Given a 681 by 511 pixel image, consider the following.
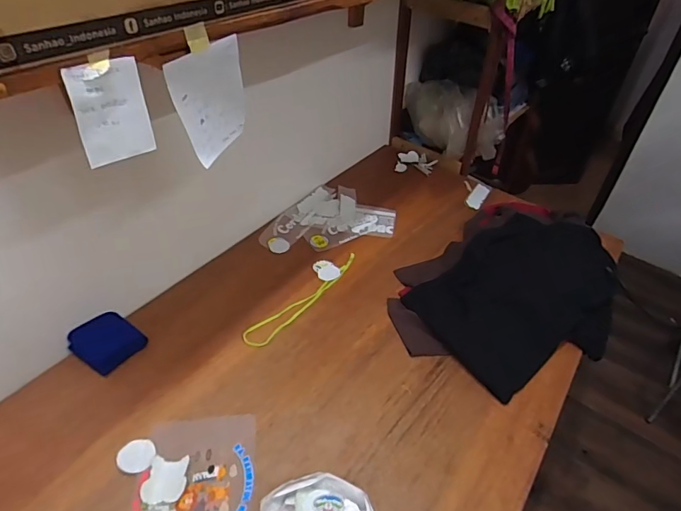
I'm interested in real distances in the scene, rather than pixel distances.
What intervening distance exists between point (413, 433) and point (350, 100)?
3.849 ft

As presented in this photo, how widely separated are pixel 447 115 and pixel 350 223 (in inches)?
19.76

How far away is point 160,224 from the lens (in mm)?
1102

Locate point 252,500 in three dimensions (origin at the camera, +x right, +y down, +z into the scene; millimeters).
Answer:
(-147, 416, 779)

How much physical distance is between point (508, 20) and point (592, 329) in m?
0.895

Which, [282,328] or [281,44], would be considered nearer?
[282,328]

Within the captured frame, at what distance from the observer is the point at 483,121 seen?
144.8cm

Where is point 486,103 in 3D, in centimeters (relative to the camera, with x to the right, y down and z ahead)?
(48.9, -50.6, 144.6)

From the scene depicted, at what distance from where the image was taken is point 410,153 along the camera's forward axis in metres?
1.604

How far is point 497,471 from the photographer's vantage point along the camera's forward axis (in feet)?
2.695

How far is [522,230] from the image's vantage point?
3.647ft

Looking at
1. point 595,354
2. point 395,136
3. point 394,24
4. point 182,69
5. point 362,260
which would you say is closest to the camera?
point 182,69

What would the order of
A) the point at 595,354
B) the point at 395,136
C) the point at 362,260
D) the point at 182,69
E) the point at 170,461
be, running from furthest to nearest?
the point at 395,136 → the point at 362,260 → the point at 595,354 → the point at 170,461 → the point at 182,69

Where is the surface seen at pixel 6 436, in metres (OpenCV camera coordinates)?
(-0.603, 0.329, 0.874)

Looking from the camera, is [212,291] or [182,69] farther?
[212,291]

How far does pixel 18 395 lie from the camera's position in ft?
3.075

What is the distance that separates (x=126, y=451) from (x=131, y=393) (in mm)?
121

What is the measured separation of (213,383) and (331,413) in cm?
25.2

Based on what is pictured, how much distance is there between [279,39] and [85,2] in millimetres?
1143

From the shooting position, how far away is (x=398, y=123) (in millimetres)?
1677

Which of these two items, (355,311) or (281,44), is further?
(281,44)

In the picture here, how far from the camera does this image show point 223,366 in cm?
97.5

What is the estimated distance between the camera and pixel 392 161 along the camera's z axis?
160.1 cm
